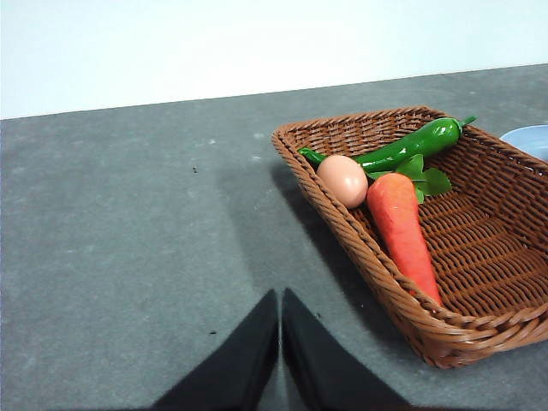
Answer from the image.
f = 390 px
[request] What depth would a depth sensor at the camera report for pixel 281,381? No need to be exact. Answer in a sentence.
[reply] It's 9 inches away.
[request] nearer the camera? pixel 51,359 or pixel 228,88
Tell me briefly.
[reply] Pixel 51,359, it seems.
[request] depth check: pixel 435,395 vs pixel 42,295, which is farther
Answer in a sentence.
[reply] It's pixel 42,295.
